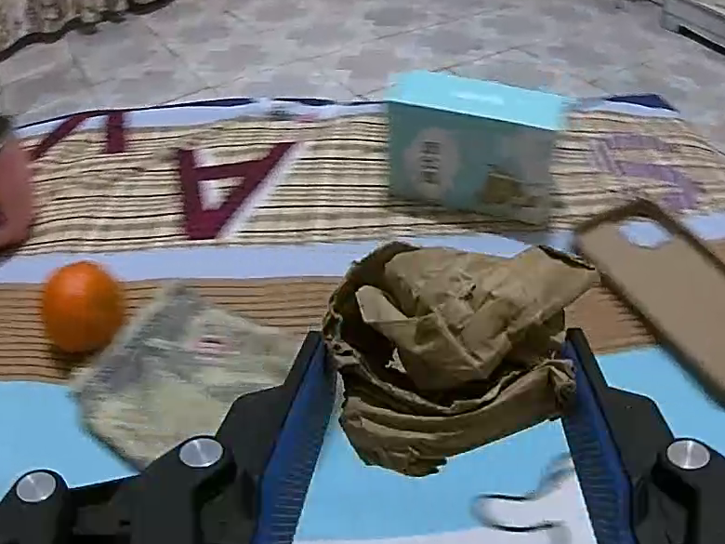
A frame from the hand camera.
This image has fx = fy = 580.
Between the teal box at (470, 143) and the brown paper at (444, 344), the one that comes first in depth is the brown paper.
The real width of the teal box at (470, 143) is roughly 4.0in.
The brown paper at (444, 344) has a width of 1.8in.
